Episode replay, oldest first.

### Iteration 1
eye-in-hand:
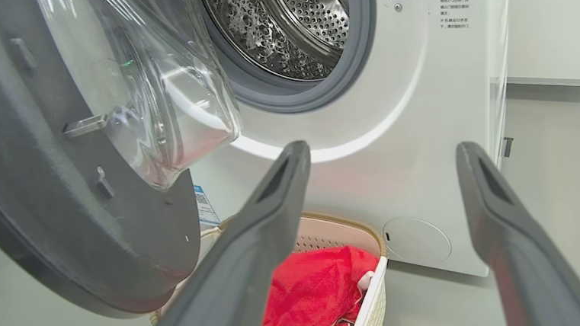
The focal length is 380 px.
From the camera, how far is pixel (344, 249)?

22.1 in from the camera.

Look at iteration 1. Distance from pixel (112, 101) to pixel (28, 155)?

Straight line: 3.4 in.


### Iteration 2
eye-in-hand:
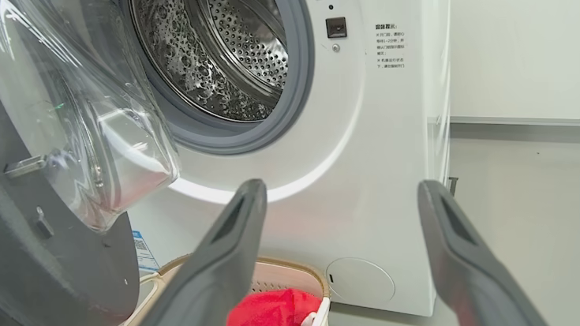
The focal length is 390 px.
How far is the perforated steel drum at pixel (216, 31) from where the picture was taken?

Roughly 33.6 in.

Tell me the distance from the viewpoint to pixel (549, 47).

It's 32.9 in away.

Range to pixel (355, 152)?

About 18.1 in from the camera.

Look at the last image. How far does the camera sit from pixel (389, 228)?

Approximately 19.7 in.

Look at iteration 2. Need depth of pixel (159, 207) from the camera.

Roughly 25.7 in from the viewpoint.


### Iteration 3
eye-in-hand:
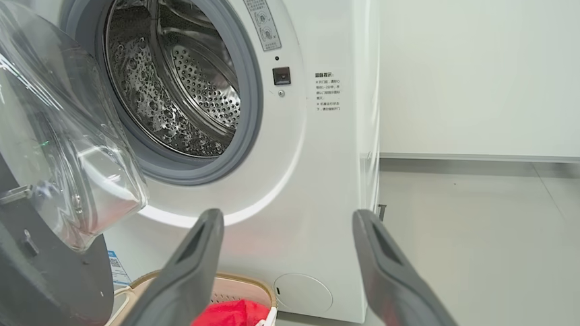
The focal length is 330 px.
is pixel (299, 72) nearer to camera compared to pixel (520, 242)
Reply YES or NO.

YES

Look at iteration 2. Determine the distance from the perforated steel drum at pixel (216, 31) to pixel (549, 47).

Estimated: 29.2 in.

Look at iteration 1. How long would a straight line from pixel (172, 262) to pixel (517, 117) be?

About 36.4 in.

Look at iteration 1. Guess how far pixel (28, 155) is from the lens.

It's roughly 8.2 in from the lens.

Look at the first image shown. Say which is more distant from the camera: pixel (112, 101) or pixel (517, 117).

Pixel (517, 117) is more distant.

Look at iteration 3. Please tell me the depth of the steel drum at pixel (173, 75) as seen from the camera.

It's roughly 32.1 in from the lens.

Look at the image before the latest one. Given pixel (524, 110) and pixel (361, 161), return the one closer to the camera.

Looks like pixel (361, 161).

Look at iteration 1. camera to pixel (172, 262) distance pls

12.3 in or so.

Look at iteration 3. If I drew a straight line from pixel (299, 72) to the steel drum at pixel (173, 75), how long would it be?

Just about 19.9 in.

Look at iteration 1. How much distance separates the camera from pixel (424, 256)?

Estimated at 22.5 in.

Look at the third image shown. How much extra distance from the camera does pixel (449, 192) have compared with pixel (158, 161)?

Depth difference is 17.0 in.

